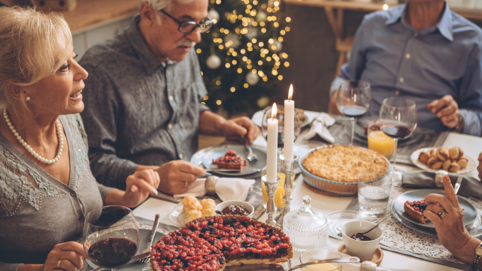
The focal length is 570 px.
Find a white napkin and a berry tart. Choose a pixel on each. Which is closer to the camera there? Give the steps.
White napkin: at (222, 188), depth: about 145.0 cm
Berry tart: at (220, 245), depth: about 116.9 cm
Comparison: 116.9 < 145.0
Closer: berry tart
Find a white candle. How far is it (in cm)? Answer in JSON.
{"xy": [272, 147], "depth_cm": 114.3}
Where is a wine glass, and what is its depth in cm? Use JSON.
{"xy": [397, 123], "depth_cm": 151.5}
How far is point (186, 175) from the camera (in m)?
1.48
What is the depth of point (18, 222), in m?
1.26
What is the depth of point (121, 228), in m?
1.11
